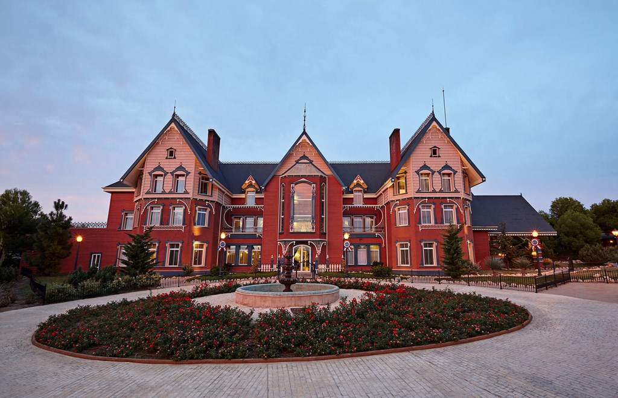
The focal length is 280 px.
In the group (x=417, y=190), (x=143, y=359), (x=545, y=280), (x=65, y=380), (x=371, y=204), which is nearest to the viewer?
(x=65, y=380)

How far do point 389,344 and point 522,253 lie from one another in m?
34.1

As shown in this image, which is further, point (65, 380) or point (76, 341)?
point (76, 341)

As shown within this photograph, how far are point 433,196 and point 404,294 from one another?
18.8m

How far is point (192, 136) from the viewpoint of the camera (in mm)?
34250

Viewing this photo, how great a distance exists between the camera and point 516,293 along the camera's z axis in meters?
16.9

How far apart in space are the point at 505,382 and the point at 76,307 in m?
16.0

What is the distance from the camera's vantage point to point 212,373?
6.58 meters

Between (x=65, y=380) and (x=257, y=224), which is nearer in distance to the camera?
(x=65, y=380)

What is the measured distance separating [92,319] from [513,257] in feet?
124

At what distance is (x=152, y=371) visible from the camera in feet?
22.2

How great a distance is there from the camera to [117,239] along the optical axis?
105 feet

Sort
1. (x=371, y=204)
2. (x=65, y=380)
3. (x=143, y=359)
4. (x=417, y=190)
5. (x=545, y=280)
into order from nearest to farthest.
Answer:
(x=65, y=380), (x=143, y=359), (x=545, y=280), (x=417, y=190), (x=371, y=204)

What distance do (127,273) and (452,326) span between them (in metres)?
21.5

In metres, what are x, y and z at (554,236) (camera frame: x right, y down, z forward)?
(41.15, 6.31, 47.44)

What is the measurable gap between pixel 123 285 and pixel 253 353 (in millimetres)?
15708

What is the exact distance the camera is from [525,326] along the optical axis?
1020cm

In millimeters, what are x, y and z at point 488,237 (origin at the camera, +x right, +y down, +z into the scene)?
(21177, 4591, 33438)

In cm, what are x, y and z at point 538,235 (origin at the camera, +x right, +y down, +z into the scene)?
(2769, 440, 3419)

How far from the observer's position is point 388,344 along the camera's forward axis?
8.00 metres

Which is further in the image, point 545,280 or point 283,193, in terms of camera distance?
point 283,193

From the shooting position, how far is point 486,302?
41.3 feet

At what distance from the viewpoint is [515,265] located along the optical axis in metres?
31.4
